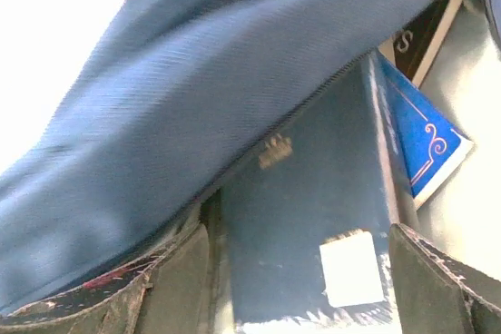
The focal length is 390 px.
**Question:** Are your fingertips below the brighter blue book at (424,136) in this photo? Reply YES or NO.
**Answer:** YES

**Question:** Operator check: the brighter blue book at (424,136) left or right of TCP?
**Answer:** Right

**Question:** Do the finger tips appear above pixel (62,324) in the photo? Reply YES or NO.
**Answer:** YES

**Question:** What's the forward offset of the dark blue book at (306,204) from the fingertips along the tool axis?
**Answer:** 35 millimeters

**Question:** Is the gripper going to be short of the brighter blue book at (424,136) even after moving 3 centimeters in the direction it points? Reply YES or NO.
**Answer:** YES

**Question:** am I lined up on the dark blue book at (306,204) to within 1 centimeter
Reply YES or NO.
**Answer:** NO

